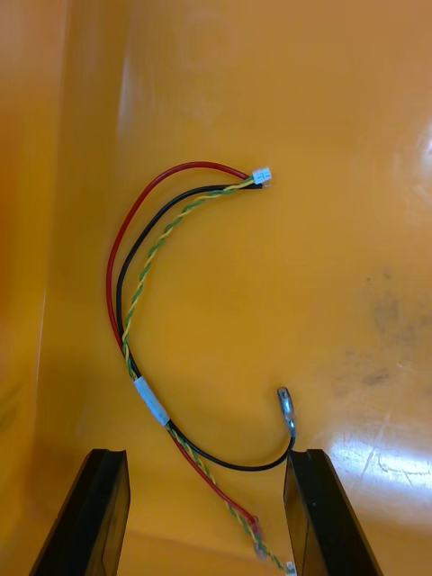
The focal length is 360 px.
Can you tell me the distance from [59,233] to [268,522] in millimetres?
158

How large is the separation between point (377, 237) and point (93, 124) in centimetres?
10.8

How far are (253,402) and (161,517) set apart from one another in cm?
7.7

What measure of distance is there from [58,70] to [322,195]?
99mm

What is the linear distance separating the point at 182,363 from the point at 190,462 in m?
0.048

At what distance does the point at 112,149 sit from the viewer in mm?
125

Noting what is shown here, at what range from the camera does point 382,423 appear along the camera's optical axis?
0.147m

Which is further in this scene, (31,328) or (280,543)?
(280,543)

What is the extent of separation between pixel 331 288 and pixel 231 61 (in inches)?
3.36

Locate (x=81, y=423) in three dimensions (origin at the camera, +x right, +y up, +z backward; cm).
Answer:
(-5.6, -6.0, -15.6)

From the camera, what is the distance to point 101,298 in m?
0.140

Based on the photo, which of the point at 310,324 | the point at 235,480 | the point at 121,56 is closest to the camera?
the point at 121,56

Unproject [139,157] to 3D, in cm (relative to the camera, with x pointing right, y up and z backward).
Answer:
(-2.4, 4.6, -12.5)

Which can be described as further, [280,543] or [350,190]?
[280,543]

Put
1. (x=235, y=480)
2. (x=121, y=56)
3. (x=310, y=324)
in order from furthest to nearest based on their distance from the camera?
(x=235, y=480), (x=310, y=324), (x=121, y=56)

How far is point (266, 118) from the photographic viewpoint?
119 millimetres

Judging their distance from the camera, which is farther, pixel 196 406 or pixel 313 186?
pixel 196 406

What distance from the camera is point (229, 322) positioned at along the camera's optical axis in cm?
13.9

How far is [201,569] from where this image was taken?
16.3 centimetres

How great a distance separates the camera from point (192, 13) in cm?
11.2

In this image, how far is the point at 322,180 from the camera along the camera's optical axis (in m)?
0.123

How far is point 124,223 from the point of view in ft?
0.430

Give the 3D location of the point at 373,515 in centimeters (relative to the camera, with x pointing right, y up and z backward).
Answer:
(7.5, -10.4, -16.0)
